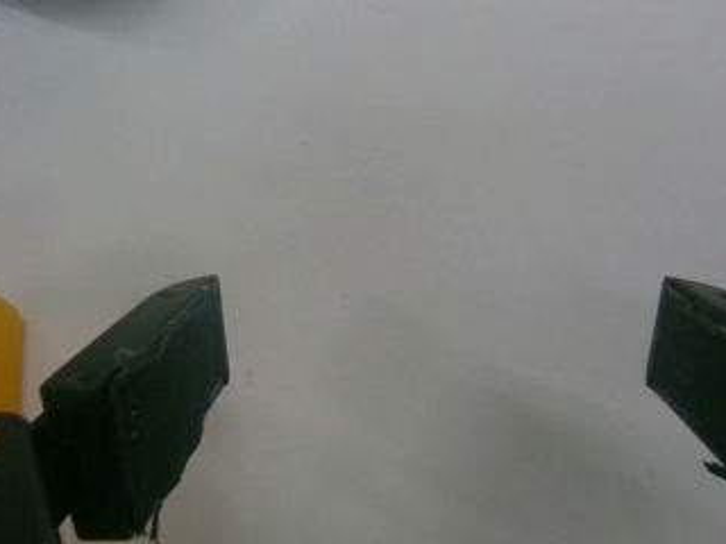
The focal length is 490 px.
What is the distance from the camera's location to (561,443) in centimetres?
12.4

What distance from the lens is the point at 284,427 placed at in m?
0.129

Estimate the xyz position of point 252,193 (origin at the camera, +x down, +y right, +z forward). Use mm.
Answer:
(-25, -35, 162)

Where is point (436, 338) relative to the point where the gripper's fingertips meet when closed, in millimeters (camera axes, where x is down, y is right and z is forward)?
(12, 5, 26)

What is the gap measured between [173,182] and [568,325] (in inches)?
5.17

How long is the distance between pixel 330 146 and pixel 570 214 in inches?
3.28

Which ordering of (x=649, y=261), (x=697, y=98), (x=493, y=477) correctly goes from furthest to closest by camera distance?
1. (x=697, y=98)
2. (x=649, y=261)
3. (x=493, y=477)

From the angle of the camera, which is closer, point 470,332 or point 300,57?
point 470,332

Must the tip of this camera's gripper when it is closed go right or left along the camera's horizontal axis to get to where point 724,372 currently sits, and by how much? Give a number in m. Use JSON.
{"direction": "right", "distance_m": 0.037}

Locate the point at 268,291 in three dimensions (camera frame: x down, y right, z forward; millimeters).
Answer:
(6, -27, 146)

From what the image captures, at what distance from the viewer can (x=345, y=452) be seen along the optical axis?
12.6cm

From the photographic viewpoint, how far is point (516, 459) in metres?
0.123

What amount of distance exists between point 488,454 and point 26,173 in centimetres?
16.9

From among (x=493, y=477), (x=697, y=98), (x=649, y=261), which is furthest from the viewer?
(x=697, y=98)

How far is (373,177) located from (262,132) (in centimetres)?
4.3

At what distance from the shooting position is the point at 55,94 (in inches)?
7.23

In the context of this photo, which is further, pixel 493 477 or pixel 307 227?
pixel 307 227

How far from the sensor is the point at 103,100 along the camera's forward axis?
0.596ft

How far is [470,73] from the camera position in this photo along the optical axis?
18.4cm

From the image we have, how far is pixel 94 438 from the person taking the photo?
0.063 metres

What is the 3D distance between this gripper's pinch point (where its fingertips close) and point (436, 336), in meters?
0.030

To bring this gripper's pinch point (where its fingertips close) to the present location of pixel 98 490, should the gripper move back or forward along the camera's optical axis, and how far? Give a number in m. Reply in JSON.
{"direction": "back", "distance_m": 0.047}

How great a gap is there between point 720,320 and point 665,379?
1.5cm

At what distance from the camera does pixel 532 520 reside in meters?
0.117

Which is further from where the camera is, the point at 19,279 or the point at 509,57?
the point at 509,57

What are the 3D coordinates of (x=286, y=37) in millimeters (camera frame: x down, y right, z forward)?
(-93, -30, 196)
